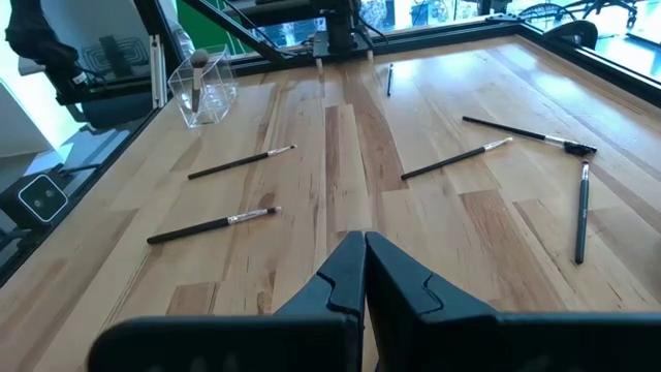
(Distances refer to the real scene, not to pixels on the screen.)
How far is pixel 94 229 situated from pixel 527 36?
0.795m

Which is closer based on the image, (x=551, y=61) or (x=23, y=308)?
(x=23, y=308)

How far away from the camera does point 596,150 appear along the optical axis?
13.93 inches

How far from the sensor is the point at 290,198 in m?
0.364

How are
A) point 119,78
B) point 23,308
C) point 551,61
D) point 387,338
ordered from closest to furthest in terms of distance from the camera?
point 387,338 < point 23,308 < point 551,61 < point 119,78

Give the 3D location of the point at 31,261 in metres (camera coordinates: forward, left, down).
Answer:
(0.337, 0.313, 0.077)

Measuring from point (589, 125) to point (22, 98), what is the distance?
10.441 ft

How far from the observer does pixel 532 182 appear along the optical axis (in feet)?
1.092

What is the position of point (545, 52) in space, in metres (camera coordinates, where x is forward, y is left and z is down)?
(0.592, -0.373, -0.240)

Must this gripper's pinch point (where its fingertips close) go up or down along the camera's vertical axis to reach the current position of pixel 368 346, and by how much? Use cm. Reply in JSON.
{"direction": "down", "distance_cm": 9.1}

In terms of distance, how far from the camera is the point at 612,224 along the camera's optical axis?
278 mm

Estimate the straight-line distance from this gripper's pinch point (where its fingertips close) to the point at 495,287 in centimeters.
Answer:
18.5

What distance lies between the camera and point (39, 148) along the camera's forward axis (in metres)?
2.446

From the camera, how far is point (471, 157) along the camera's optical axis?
1.244 ft

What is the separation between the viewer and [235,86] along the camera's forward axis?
2.131ft

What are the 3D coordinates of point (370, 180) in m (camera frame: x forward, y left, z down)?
(0.370, -0.036, -0.006)

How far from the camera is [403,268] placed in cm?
7.7

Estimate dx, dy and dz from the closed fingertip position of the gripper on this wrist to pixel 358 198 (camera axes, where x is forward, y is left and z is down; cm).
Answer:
(24.0, -1.1, -0.5)

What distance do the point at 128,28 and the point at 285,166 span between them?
1.888m

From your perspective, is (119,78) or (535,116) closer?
(535,116)

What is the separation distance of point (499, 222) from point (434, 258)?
0.241 feet

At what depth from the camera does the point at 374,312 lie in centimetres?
8.9

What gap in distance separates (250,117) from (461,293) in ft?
1.730

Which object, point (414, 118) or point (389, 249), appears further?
point (414, 118)

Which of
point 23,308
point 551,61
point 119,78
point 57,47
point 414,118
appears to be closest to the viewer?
point 23,308

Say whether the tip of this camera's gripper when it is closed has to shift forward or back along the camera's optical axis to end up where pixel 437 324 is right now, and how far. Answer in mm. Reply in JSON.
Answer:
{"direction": "back", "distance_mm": 56}

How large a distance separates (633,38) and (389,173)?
362.2 cm
